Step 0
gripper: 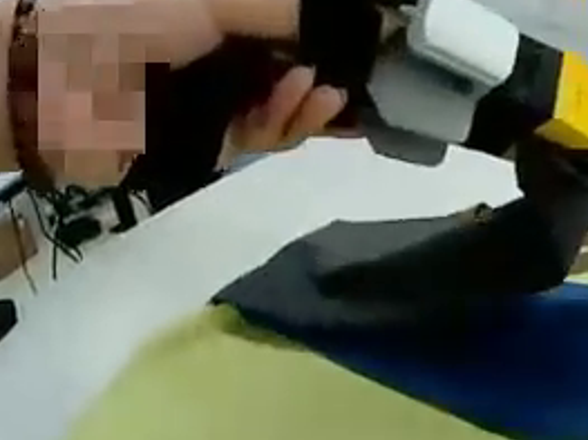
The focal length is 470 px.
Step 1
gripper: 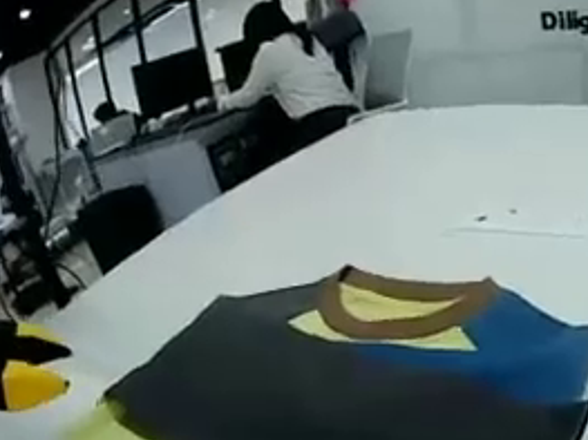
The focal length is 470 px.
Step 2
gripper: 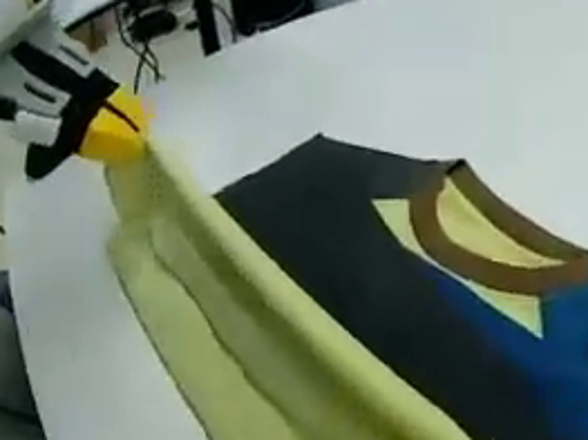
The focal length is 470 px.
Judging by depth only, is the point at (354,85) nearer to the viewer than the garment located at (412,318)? No
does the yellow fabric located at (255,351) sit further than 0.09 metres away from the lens Yes
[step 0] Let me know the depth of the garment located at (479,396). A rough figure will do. Looks like 0.19 metres.
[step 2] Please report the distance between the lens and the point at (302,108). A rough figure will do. It's 0.45 metres away.
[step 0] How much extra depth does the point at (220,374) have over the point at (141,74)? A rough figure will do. My estimate is 0.13 metres.
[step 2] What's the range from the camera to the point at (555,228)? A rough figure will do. Maybe 0.28 metres.
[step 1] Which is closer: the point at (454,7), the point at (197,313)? It's the point at (197,313).
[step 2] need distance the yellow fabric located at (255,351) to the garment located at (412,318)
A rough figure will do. It comes to 0.09 metres.
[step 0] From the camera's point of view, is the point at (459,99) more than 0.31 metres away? No
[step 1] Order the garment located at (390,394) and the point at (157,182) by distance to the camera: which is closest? The garment located at (390,394) sits closer.
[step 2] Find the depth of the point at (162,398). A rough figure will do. Somewhere near 0.26 metres.
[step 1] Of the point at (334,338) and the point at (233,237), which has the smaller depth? Closer: the point at (334,338)
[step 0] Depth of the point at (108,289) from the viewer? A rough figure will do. It's 0.43 metres away.
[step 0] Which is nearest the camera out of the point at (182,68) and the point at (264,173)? The closer one is the point at (182,68).
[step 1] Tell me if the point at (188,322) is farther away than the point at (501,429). Yes
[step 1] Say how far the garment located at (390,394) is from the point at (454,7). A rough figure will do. My estimate is 2.38 metres.
